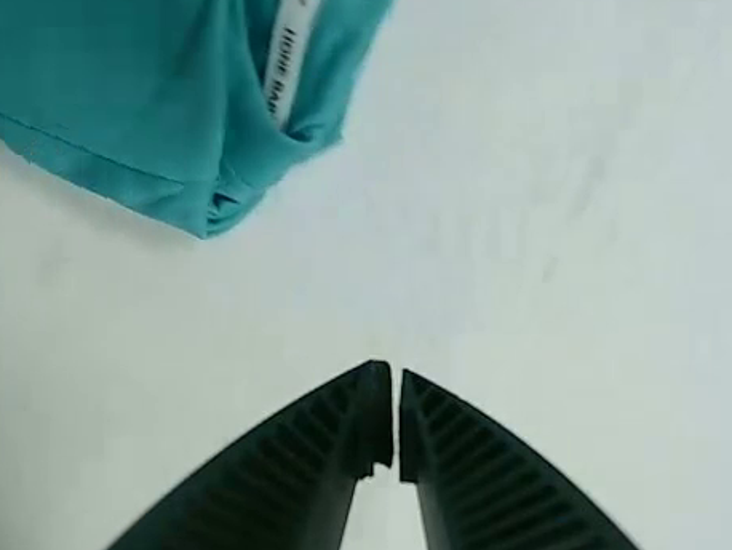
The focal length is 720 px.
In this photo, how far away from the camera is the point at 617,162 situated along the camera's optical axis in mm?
239

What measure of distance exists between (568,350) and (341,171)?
0.327 feet

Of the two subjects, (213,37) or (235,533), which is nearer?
(235,533)

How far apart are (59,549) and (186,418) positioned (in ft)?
0.186

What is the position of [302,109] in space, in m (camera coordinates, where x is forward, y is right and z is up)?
(0.215, -0.018, 0.049)

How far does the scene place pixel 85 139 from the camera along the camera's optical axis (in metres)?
0.213

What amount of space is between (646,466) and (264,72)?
189mm

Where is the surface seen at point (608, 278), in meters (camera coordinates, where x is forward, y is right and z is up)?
(0.244, 0.084, -0.001)

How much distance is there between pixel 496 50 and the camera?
229 mm

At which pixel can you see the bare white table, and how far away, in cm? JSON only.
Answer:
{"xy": [670, 139], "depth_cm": 23.9}

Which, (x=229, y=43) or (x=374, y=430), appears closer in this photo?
(x=374, y=430)

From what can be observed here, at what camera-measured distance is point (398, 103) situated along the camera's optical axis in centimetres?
22.8

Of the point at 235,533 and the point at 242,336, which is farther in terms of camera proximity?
the point at 242,336

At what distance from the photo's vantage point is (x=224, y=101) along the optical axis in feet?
0.683

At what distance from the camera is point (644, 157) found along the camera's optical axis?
0.239 m

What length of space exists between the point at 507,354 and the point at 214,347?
0.318 feet

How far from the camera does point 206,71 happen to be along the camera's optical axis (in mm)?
207

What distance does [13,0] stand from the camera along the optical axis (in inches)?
8.11
